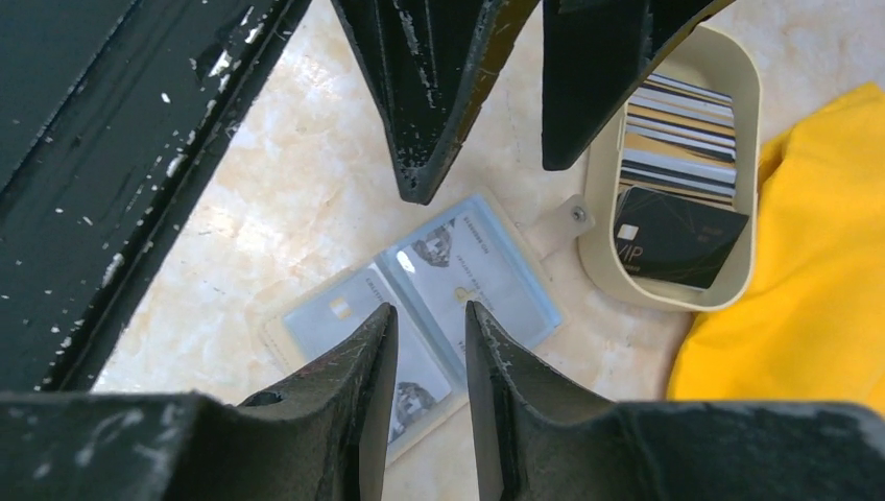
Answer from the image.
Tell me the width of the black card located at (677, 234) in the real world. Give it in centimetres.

5.3

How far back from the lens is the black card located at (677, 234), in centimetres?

27.4

